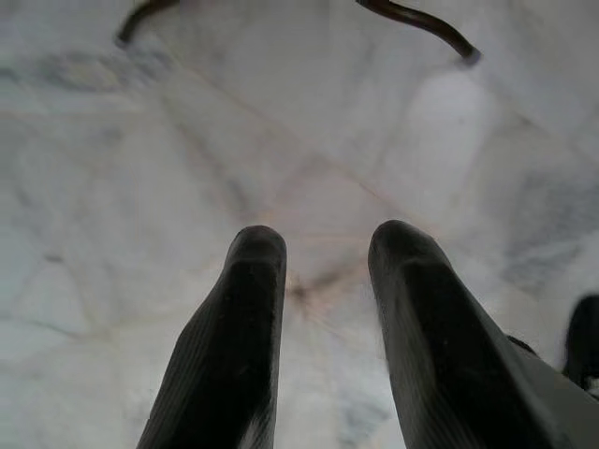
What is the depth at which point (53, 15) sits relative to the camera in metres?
0.834

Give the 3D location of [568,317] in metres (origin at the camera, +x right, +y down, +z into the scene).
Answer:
(0.453, 0.163, 0.627)

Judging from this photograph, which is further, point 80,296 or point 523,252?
point 80,296

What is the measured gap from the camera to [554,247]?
63.3 cm

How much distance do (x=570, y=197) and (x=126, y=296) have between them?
0.835 meters

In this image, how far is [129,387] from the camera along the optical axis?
739 millimetres

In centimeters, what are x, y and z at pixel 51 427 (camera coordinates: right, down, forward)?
(-51.7, 43.5, 78.6)

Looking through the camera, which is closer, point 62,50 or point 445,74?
point 445,74

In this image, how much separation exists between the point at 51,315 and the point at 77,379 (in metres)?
0.144

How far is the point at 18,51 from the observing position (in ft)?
2.754

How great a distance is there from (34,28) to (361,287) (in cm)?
90.0

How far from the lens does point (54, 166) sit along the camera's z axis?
82.8 centimetres

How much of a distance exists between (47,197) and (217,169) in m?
0.414

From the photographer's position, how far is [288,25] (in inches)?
30.67

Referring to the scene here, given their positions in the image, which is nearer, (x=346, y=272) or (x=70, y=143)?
(x=346, y=272)

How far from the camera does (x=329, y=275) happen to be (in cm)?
66.1

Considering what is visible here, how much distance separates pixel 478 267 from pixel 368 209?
21.4 centimetres

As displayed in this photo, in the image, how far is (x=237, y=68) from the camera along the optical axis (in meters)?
0.777

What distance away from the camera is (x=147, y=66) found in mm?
803

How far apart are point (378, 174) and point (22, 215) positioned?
76.5 cm

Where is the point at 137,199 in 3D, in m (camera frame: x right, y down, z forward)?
(-0.335, -0.044, 0.779)
